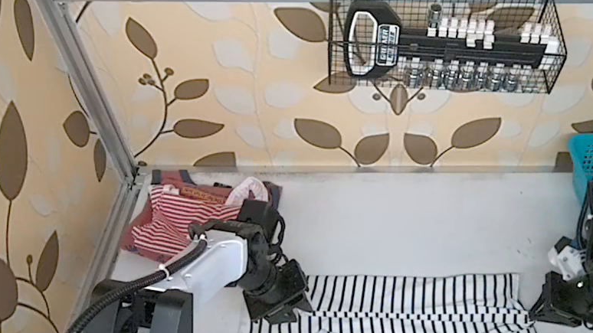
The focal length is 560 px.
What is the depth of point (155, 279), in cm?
55.4
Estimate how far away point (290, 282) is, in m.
0.87
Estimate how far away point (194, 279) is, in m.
0.59
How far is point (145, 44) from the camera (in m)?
1.02
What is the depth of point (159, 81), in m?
1.09
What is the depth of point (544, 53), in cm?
85.3
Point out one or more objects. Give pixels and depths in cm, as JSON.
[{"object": "black tool set in basket", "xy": [449, 51], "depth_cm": 85.0}]
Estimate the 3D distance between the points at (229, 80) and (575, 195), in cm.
74.8
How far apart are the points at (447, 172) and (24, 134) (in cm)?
80.6
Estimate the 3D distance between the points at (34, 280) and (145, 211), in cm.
24.7
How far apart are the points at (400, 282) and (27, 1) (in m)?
0.78
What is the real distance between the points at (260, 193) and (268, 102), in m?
0.18
